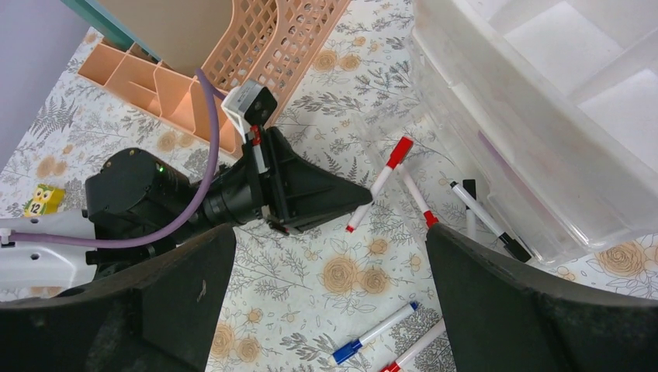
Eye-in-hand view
Query: Under 30 cm from my fingertips to the red-capped marker at x=403, y=147? Reply YES or NO.
Result: YES
Query: Where does the blue marker at x=348, y=350 sit laterally compared with the fingertips? Tell me briefly.
Result: My estimate is 1.8 cm right.
Query: Tell me whether the jaws would still fall short of the blue marker at x=348, y=350 once pushed 3 cm along their axis. Reply YES or NO.
Result: NO
